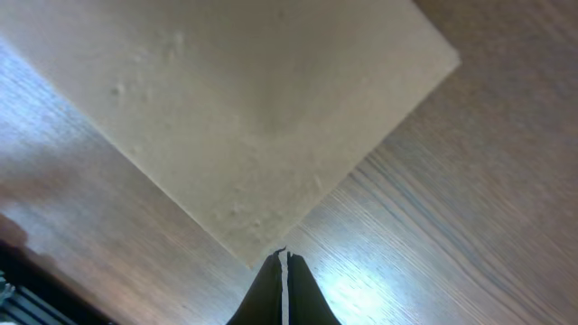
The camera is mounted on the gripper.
Query: how far away is the spot at (191, 240) from the camera in this shot
Result: 0.294 meters
Query: what is distance of the spot at (50, 260) to the camera
Result: 0.324 meters
Query: Give an estimate of the distance between the spot at (191, 240) and the spot at (106, 196).
Result: 0.096 meters
